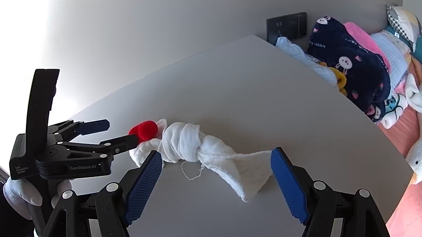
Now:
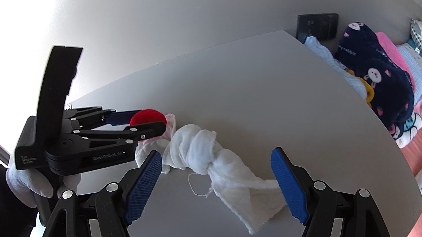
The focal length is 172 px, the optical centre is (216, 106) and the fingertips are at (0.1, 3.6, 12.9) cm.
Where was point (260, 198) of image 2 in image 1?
[246, 174]
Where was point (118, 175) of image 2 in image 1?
[118, 175]
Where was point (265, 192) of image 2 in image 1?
[249, 168]
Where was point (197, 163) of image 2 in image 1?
[188, 149]
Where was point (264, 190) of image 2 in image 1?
[246, 160]
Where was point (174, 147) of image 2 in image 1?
[166, 141]
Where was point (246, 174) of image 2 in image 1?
[229, 150]
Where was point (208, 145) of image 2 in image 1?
[194, 133]
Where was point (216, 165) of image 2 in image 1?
[203, 149]
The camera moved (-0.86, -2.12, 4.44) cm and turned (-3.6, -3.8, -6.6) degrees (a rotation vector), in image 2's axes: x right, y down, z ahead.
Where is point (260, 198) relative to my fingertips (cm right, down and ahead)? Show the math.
Match in image 1: (246, 174)
Lens distortion: too large to triangulate
Depth by eye ≈ 14.3 cm
Right of the camera ≈ 4.2 cm
Down from the camera ≈ 8.7 cm
From the fingertips = (right, down, depth) - fingertips = (4.2, 8.7, 14.3) - (0.1, 3.6, 12.9) = (4.1, 5.1, 1.4) cm
If I closed now, would that point be between the fingertips? no
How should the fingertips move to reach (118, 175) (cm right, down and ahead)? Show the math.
Match in image 1: (118, 175)
Lens distortion: too large to triangulate
Depth by eye ≈ 19.4 cm
Right of the camera ≈ -13.3 cm
Down from the camera ≈ 9.4 cm
From the fingertips = (right, down, depth) - fingertips = (-13.3, 9.4, 19.4) - (0.1, 3.6, 12.9) = (-13.4, 5.8, 6.5) cm
If I closed now, would that point be between the fingertips? no
